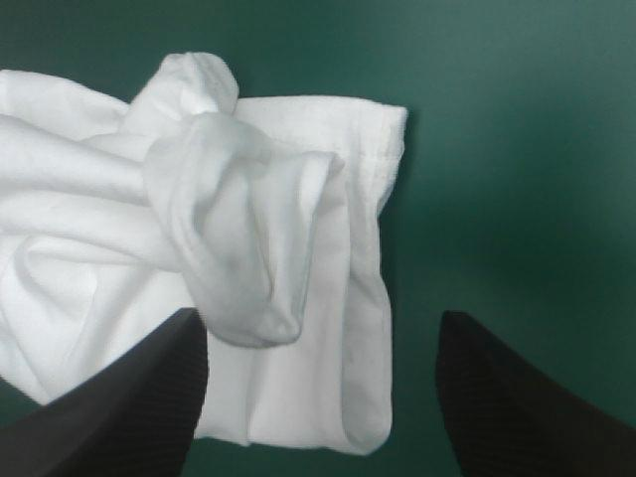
the surface at [150, 383] vs the T-shirt @ [100, 199] nearer camera - The surface at [150, 383].
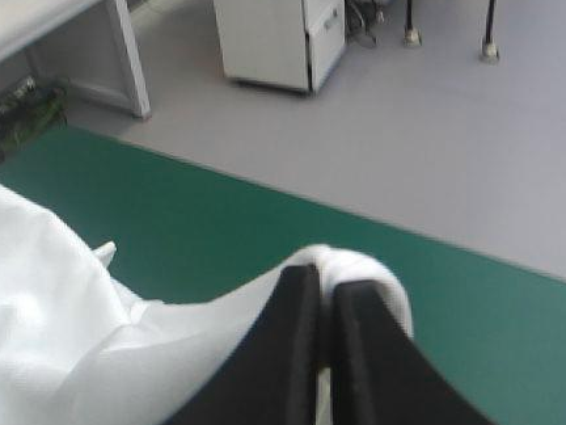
the surface at [201, 404] vs the surface at [156, 114] nearer camera - The surface at [201, 404].
